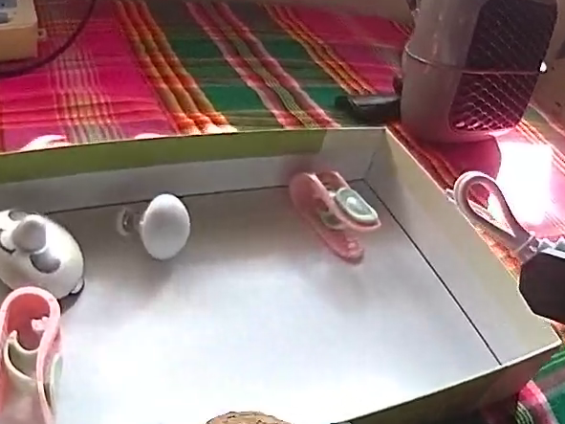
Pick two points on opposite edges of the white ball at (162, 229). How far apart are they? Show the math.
True size ≈ 2.5 cm
Opposite edges: (148, 254), (181, 200)
Size in the image = sqrt((181 - 148)^2 + (254 - 200)^2) = 63 px
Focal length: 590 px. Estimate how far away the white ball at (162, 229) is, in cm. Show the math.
Distance = focal length * true size / size in the image = 590 * 2.5 / 63 = 23.4 cm
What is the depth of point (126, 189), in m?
0.258
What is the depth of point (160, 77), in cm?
36.9
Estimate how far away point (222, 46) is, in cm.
42.2
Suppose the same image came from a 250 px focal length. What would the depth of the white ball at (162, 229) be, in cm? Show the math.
Distance = focal length * true size / size in the image = 250 * 2.5 / 63 = 9.9 cm
